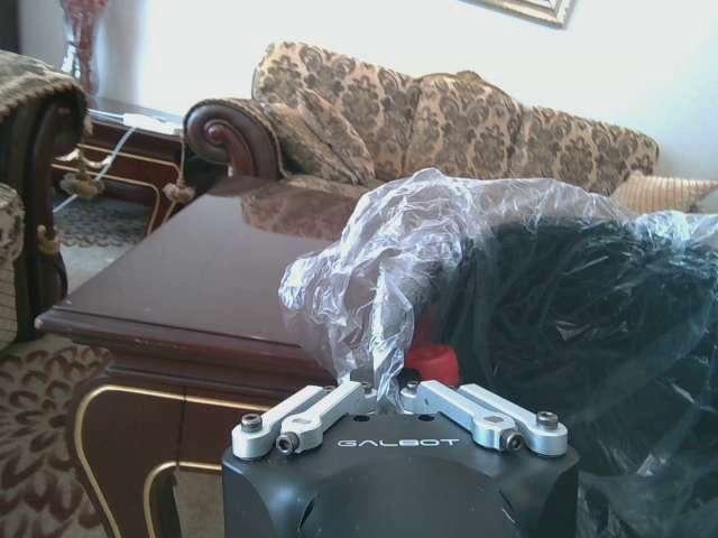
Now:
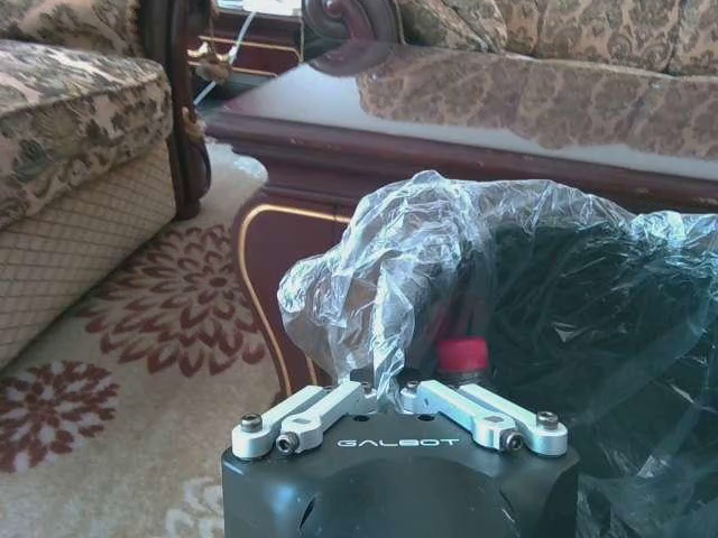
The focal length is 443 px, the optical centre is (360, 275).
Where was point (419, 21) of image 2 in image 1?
[296, 153]
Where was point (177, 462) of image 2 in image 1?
out of view
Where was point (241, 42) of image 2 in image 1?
[118, 152]
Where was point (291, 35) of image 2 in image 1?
[171, 152]
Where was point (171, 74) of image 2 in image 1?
[27, 194]
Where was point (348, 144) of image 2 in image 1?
[195, 342]
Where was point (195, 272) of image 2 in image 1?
[32, 410]
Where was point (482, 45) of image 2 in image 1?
[353, 178]
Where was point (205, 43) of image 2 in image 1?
[78, 150]
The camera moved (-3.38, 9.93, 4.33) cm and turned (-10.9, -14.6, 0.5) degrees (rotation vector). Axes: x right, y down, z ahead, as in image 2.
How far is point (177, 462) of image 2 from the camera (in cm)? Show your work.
In image 1: out of view, so can't triangulate
Estimated depth ≈ 65.3 cm
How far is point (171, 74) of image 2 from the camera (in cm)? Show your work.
In image 1: (27, 194)
Lens distortion: small
Without the rotation = (27, 194) rotated by (10.9, 14.6, -0.5) degrees = (166, 123)
Disparity in y = 123 − 74 = 49 px
Pixels from centre = 123 − 275 = -152 px
Depth = (focal length × move down − pixels from centre × move ahead) ÷ disparity = (443 × 9.93 − (-152) × 4.33) ÷ 49 = (4398.99 − (-658.16)) ÷ 49 = 5057.15 ÷ 49 = 103.2 cm
